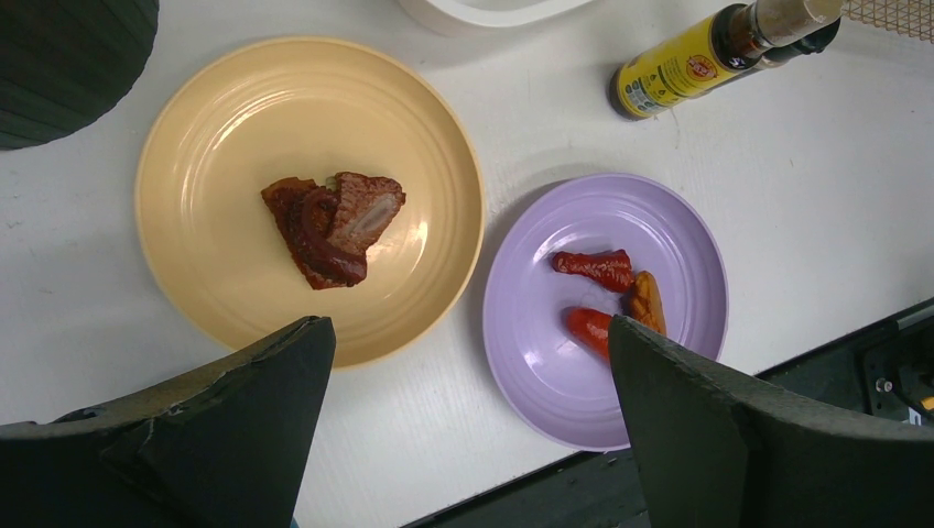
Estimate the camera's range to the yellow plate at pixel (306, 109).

~298 mm

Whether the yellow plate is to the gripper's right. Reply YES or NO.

NO

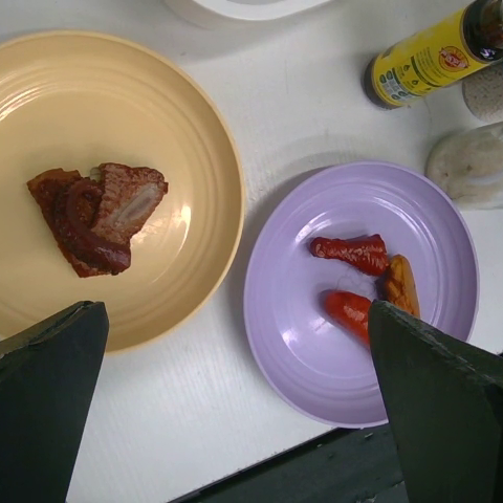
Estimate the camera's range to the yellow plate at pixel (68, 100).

~291 mm

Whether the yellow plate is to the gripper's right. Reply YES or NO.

NO

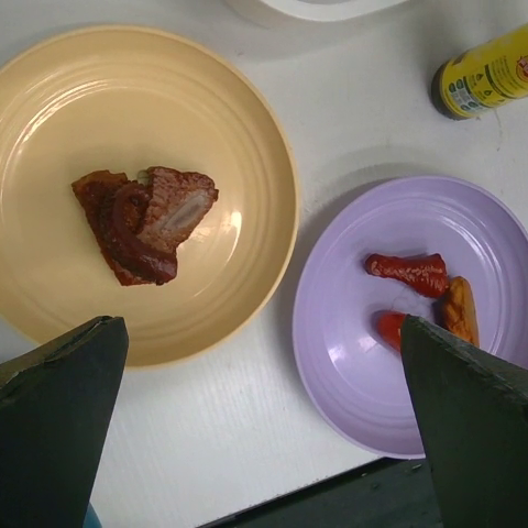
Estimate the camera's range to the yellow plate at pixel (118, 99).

~290 mm

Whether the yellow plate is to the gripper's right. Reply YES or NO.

NO

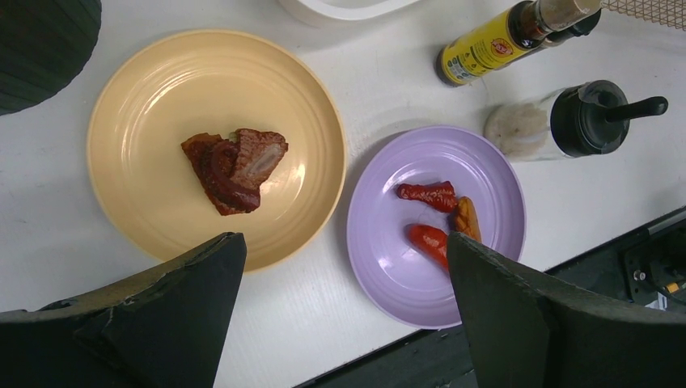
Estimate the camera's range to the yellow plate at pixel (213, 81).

~297 mm

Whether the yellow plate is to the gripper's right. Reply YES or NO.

NO

